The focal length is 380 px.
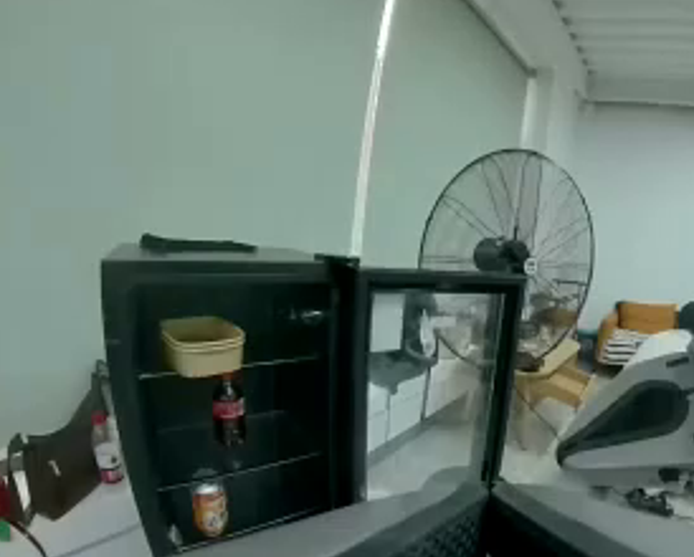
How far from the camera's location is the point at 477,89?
242.7 centimetres

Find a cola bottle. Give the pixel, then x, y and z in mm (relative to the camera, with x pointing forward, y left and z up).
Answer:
(229, 411), at (769, 243, -259)

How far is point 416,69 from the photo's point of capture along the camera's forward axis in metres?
1.974

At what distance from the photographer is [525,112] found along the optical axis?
3.051 metres

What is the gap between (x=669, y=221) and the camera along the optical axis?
2822 mm

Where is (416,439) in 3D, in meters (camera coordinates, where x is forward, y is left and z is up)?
(0.768, -0.134, -0.343)

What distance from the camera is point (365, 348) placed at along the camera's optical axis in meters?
0.664

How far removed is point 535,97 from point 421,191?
6.184 feet

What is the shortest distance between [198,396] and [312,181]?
3.495 feet

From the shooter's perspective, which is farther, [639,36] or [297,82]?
[639,36]

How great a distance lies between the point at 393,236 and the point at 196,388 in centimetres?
142.3

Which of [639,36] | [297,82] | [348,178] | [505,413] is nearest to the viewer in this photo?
[505,413]

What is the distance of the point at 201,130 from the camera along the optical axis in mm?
1306

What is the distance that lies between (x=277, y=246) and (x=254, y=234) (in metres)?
0.115

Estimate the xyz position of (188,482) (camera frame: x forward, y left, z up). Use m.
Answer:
(0.677, 0.309, -0.364)

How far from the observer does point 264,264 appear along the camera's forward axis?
642mm

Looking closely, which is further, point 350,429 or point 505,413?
point 505,413

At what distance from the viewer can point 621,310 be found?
9.613ft
